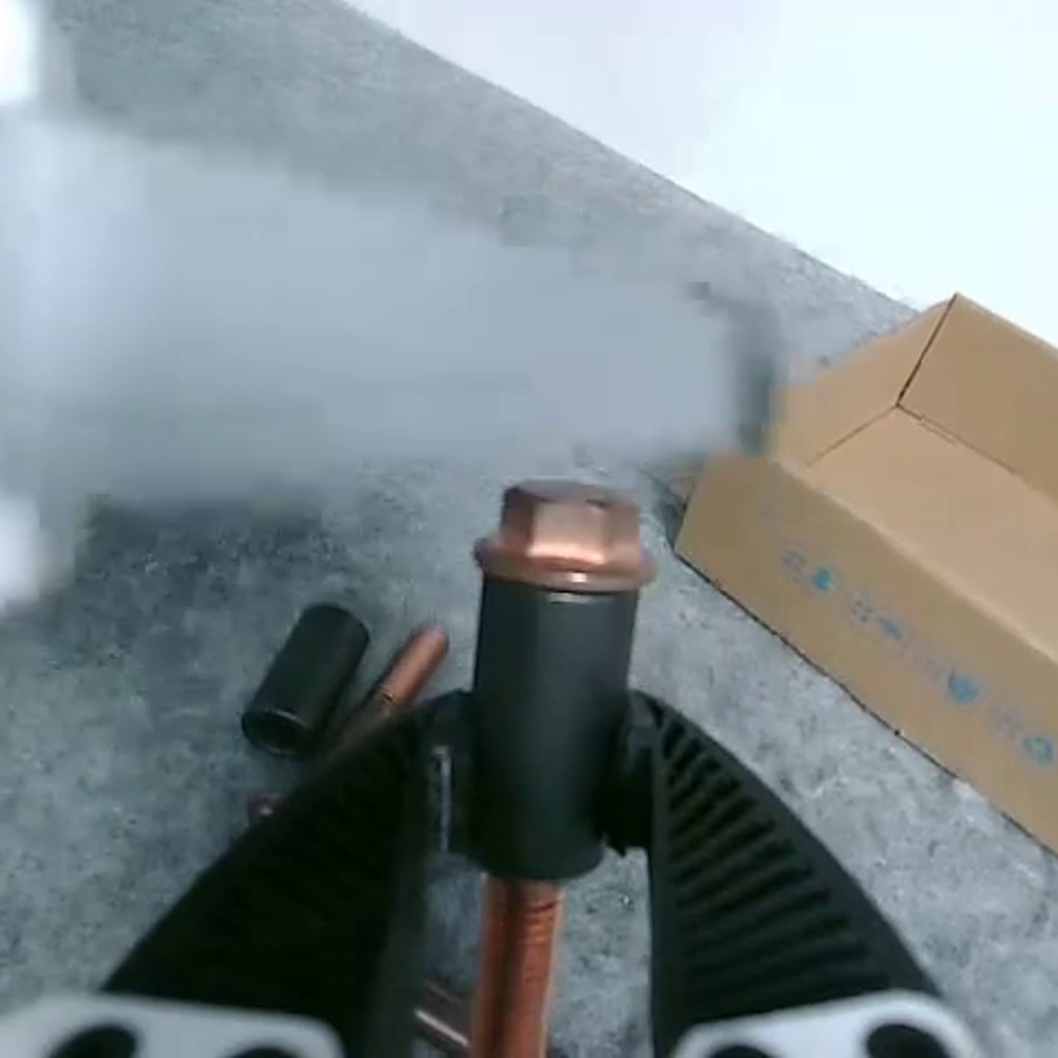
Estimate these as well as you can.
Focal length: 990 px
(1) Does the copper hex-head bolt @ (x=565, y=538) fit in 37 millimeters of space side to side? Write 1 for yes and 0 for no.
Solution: 1
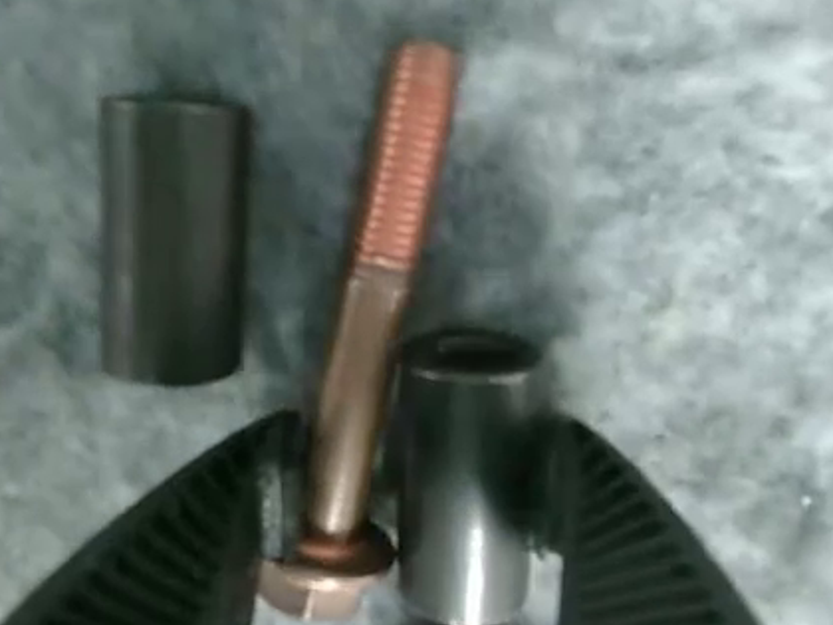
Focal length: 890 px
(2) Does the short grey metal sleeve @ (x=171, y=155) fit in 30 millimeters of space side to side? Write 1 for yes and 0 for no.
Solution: 1
